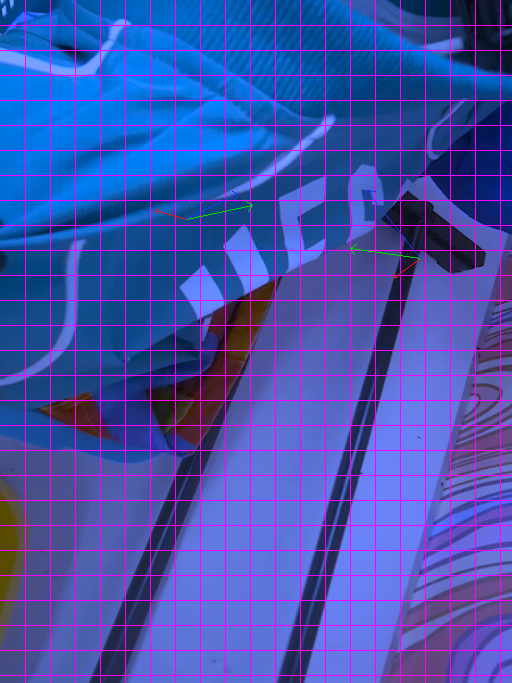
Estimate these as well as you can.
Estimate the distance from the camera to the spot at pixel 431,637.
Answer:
roughly 22.5 inches
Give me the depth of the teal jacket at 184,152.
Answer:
roughly 4.2 inches
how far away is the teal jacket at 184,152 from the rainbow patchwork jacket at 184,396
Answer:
roughly 7.7 inches
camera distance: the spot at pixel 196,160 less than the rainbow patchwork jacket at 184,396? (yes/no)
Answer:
yes
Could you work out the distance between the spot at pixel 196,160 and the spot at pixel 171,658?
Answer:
roughly 17.1 inches
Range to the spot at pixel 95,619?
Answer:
roughly 15.1 inches
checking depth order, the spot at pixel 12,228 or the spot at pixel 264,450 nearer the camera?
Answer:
the spot at pixel 12,228
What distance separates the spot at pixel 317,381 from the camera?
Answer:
roughly 19.6 inches
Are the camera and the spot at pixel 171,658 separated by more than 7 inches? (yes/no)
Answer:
yes
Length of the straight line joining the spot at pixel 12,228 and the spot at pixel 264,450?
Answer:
roughly 15.7 inches
